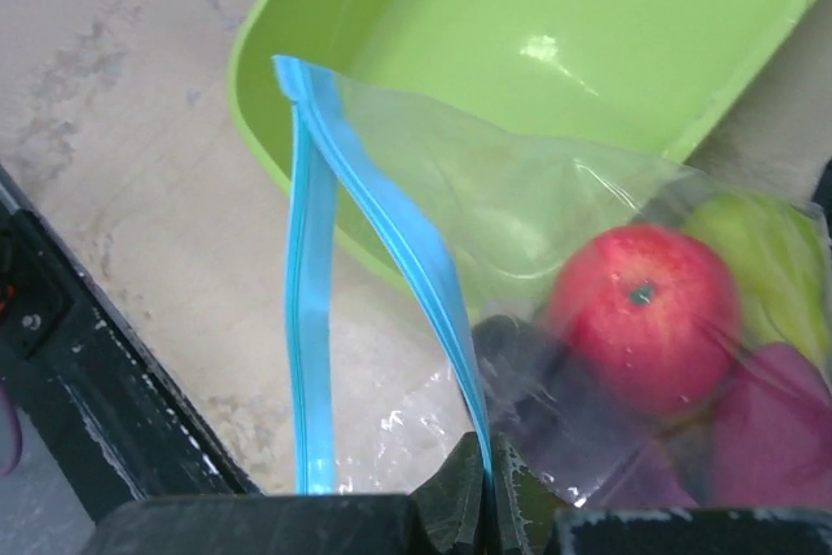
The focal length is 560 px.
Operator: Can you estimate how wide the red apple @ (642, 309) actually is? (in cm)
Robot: Around 7.0 centimeters across.
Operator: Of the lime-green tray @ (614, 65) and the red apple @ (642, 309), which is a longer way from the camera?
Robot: The lime-green tray sits farther back.
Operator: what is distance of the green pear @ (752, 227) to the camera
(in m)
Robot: 0.226 meters or so.
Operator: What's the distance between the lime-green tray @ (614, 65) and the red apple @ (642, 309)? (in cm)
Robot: Somewhere around 21.4 centimeters.
